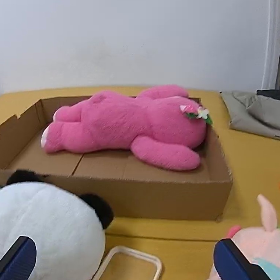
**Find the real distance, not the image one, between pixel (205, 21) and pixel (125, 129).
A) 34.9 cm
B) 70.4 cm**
B

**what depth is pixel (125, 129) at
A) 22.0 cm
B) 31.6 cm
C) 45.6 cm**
C

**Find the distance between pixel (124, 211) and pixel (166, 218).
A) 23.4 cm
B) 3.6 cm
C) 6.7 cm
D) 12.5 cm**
C

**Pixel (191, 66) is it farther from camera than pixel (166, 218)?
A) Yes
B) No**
A

